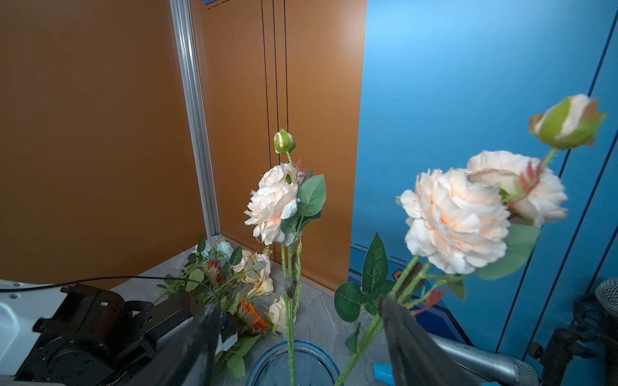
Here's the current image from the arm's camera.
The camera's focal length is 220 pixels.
Suppose you trimmed away the right half of the picture. Would most of the white-bluish flower at (458, 213) remain?
no

Starting from the centre of the picture, which direction leads away from the white-bluish flower at (458, 213), right or left?
left

Starting at the camera, which would the arm touch after the shorter straight move, the vase or the white-bluish flower at (458, 213)?
the white-bluish flower

